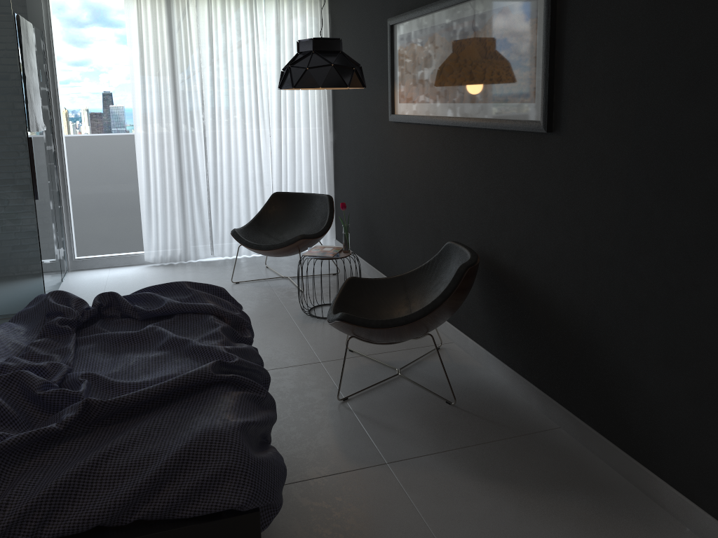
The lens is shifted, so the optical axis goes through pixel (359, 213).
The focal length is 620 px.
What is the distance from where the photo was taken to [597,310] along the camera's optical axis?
2553 mm

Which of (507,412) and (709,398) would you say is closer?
(709,398)

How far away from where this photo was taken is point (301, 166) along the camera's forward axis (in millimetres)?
6066

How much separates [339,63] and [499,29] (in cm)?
118

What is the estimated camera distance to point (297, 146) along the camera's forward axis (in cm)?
604

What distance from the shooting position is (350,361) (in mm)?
3585

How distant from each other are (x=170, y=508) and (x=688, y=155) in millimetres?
1941

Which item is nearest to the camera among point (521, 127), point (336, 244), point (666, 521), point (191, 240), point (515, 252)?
point (666, 521)

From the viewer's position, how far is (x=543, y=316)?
292cm

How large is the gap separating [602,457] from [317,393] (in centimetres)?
138

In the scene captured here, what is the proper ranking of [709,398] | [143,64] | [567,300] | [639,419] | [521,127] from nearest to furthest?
[709,398]
[639,419]
[567,300]
[521,127]
[143,64]

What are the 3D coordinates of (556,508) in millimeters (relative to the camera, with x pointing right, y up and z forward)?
(726, -1085, 2280)

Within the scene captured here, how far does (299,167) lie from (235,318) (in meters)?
3.46

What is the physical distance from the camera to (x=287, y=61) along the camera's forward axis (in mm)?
5895

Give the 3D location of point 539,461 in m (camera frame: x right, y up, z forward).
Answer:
(0.75, -1.03, 2.57)

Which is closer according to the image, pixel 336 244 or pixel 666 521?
pixel 666 521

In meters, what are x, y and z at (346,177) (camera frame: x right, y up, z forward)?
(-0.11, 0.34, 5.79)

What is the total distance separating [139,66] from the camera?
5.50 meters

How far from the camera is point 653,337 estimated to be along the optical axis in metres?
2.27

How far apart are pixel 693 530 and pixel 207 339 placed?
1.90 metres

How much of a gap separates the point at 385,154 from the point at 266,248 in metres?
1.19

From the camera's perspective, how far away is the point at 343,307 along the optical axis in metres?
3.46

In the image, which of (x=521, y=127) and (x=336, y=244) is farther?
(x=336, y=244)
